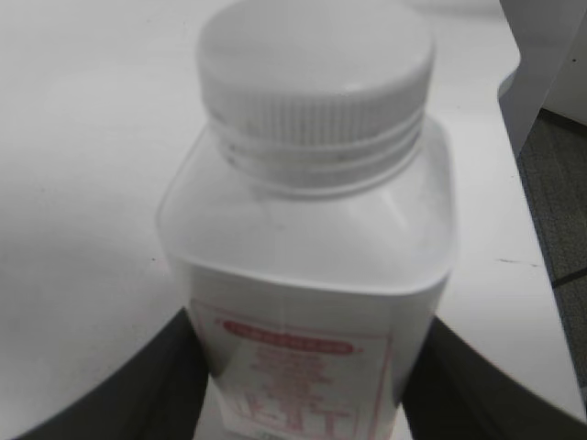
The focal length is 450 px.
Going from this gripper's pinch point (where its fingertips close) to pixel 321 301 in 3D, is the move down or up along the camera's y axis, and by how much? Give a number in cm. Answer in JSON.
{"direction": "up", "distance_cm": 1.9}

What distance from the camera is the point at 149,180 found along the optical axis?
214mm

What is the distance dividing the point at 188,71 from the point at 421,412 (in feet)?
0.781

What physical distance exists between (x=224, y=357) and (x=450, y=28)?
294 millimetres

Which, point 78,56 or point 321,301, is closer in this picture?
point 321,301

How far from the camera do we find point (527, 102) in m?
0.576

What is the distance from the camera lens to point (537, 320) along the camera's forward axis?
0.545ft

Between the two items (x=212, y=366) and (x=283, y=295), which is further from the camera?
(x=212, y=366)

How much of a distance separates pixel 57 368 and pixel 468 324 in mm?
144

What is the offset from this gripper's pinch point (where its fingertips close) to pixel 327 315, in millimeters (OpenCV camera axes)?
(3, -16, -40)

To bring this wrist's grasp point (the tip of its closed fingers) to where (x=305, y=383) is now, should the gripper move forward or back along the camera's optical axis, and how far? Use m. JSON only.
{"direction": "back", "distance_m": 0.024}

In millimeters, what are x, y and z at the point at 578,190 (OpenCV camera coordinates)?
(596, -31, 954)

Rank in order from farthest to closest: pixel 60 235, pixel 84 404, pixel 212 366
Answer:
pixel 60 235 → pixel 212 366 → pixel 84 404

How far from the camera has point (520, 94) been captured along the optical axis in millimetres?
567

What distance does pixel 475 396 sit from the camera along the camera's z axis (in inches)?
3.05

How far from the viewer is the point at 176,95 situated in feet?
0.860

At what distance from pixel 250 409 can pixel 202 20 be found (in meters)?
0.285

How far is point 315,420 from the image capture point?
10.7cm

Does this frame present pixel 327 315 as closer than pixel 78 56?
Yes

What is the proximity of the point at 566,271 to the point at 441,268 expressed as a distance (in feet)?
2.552

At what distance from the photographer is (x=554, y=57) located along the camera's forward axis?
53.2 cm

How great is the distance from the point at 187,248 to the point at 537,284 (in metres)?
0.139

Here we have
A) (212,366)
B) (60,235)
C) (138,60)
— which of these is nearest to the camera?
(212,366)

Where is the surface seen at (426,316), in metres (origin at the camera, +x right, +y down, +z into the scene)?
(0.031, 0.026, 0.107)

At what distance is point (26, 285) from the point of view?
0.573 feet

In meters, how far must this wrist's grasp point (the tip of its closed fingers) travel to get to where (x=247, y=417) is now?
0.025

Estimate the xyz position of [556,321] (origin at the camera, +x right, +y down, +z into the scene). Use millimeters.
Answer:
(96, 42, 166)
